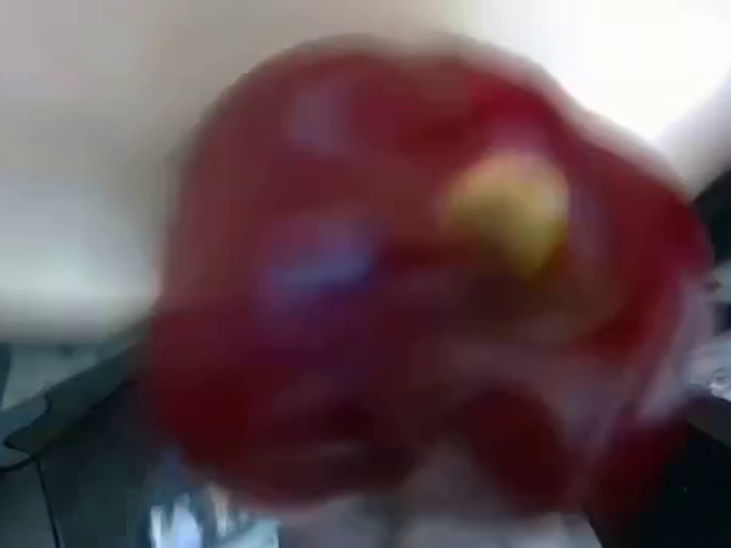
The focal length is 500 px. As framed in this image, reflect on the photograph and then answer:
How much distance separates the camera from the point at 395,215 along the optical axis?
0.279ft

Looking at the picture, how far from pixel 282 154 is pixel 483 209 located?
0.036 metres

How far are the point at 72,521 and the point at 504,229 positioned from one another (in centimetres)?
7.8

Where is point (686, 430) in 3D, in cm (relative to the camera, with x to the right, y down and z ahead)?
(4.3, 2.1, 7.1)

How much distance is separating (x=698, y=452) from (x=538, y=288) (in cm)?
3.1

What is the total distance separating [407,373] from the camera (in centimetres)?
8.4

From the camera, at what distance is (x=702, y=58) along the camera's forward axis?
4.53 inches

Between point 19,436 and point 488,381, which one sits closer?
point 19,436

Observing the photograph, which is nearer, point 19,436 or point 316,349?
point 19,436

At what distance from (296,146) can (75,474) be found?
0.199 ft

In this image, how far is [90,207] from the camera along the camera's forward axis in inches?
3.97

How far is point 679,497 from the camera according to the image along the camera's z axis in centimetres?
7.3

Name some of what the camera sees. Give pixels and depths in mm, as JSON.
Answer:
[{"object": "red apple", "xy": [427, 274], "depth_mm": 85}]

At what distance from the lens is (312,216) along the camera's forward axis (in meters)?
0.084

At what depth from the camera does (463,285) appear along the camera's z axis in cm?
8.5

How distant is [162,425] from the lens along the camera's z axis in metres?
0.090

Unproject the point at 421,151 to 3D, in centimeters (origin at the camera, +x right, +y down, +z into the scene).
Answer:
(0.9, -2.1, 8.7)
